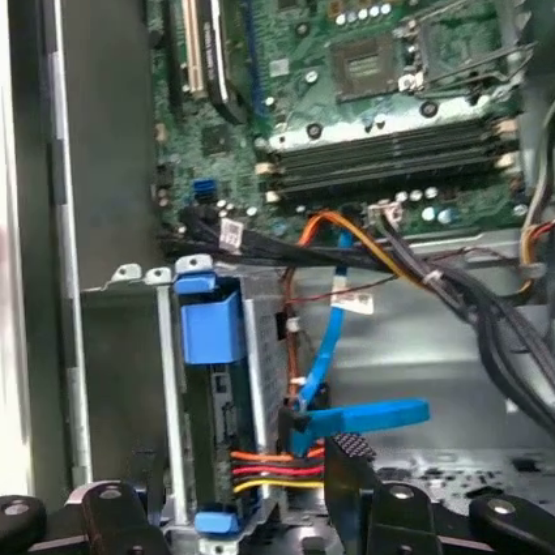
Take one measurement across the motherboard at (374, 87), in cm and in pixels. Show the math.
Actual span ≈ 25.0 cm
Endpoints: (154, 87), (517, 87)
Span in the image = 517 - 154 = 363 px
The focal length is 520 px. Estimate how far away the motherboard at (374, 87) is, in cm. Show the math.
Distance = focal length · actual span / span in the image = 520 · 25.0 / 363 = 35.8 cm
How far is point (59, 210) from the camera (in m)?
0.245
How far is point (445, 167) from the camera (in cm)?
31.1
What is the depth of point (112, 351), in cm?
30.6
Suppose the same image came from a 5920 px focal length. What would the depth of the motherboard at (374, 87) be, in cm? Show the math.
Distance = focal length · actual span / span in the image = 5920 · 25.0 / 363 = 407.7 cm
